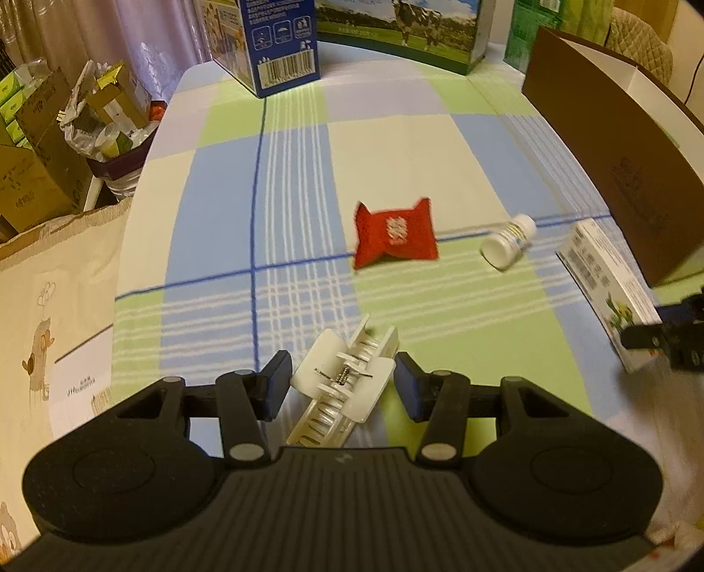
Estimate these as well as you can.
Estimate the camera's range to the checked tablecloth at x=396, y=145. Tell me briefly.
30.8 cm.
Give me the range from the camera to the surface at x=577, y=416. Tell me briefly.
Roughly 6.2 cm.
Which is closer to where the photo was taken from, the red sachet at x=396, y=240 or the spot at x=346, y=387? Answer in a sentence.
The nearer one is the spot at x=346, y=387.
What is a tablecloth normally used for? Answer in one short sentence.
It is used to cover and protect a table.
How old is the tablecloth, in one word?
Unknown
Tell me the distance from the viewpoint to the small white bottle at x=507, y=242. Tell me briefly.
Estimated at 21.9 cm.
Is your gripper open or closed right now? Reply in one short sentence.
My gripper's jaws are open, with a gap between them.
